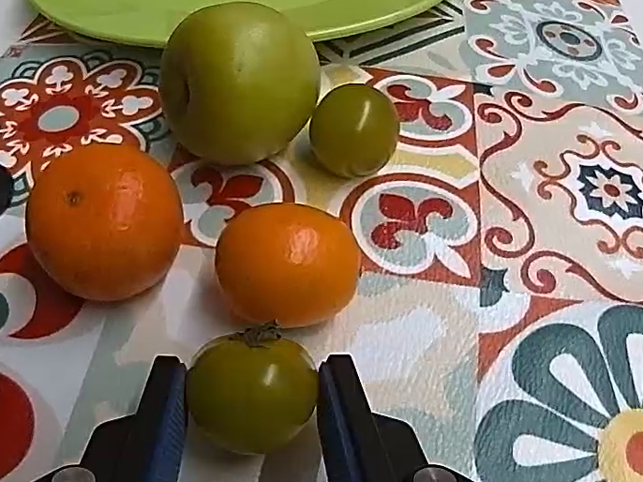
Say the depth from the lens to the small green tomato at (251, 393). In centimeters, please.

10.8 cm

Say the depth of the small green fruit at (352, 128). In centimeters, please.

16.1 cm

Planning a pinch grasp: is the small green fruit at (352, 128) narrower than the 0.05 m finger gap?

Yes

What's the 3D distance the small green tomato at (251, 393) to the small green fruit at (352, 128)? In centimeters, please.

8.4 cm

